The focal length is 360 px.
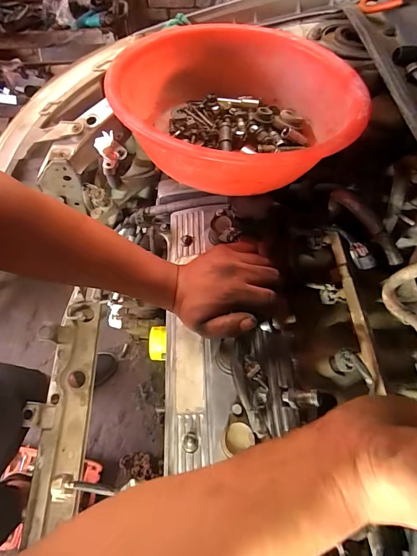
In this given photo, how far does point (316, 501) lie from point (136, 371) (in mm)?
1199

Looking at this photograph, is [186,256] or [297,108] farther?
[297,108]

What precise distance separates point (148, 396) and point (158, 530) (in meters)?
1.141

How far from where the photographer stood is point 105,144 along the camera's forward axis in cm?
49.4

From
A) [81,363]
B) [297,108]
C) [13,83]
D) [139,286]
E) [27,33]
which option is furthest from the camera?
[13,83]

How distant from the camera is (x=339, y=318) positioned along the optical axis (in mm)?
550

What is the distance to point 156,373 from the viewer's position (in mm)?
1391

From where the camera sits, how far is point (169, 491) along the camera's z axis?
0.939ft

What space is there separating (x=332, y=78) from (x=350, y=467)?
515mm

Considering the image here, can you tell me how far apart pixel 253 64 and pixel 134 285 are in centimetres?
44.4

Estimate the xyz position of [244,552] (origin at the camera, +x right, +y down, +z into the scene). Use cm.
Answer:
(2.0, 16.7, 25.6)

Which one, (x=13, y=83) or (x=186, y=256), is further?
(x=13, y=83)

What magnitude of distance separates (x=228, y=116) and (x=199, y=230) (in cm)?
22.2

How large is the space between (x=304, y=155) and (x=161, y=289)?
231 millimetres

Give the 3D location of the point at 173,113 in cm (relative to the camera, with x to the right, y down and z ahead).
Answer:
(-6.3, -29.8, 60.0)

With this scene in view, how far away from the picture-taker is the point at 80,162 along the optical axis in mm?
564

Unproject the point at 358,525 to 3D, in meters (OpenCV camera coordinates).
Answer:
(0.094, 0.155, 0.268)

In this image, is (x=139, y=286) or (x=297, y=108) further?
(x=297, y=108)

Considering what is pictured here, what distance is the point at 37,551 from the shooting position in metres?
0.276

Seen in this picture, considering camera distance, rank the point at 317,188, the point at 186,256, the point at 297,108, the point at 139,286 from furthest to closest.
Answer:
the point at 317,188 → the point at 297,108 → the point at 186,256 → the point at 139,286

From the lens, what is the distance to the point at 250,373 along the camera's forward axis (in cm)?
41.2

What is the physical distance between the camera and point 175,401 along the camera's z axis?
1.493 ft

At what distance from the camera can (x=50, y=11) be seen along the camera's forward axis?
121.0cm
